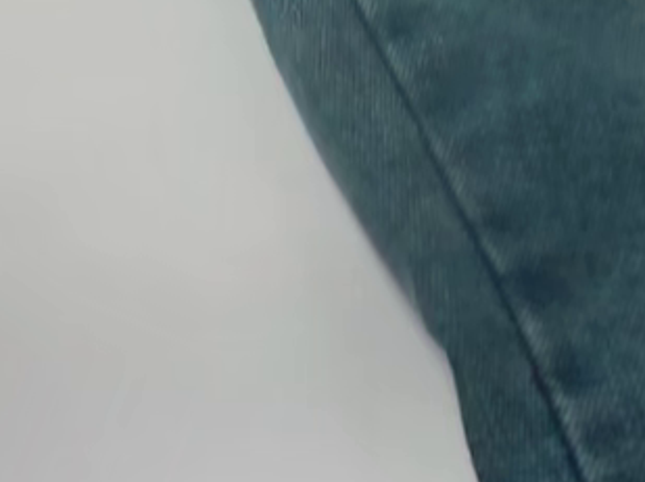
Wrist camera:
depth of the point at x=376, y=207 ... 0.25 m.
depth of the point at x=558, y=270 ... 0.24 m.
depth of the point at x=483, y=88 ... 0.26 m.
